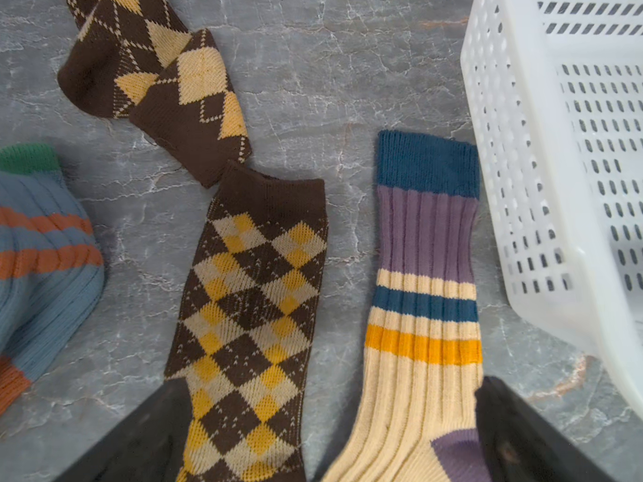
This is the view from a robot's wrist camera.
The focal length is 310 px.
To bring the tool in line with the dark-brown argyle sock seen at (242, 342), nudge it left.
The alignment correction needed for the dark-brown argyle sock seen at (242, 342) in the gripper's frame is 0.047 m to the left and 0.051 m down.
